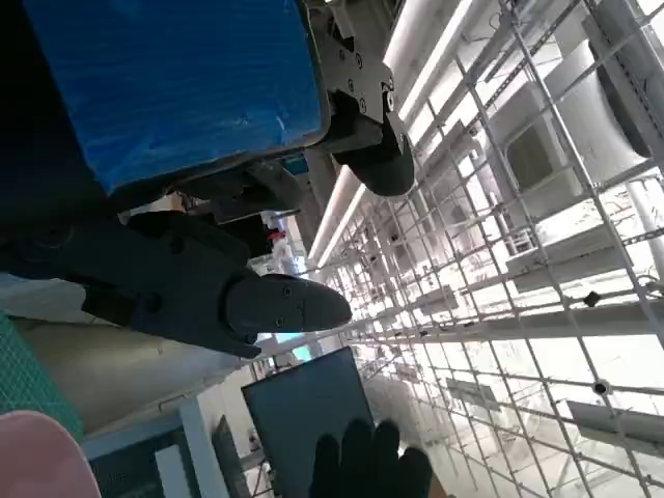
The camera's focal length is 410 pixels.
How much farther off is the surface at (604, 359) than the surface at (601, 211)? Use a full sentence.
Behind the surface at (601, 211), at a greater camera distance, sits the surface at (604, 359), by 56 centimetres.
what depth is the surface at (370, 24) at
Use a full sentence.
The camera's distance to the surface at (370, 24) comes out to 387 centimetres.
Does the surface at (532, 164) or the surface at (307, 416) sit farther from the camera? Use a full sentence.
Looking at the surface at (532, 164) and the surface at (307, 416), the one further back is the surface at (532, 164).
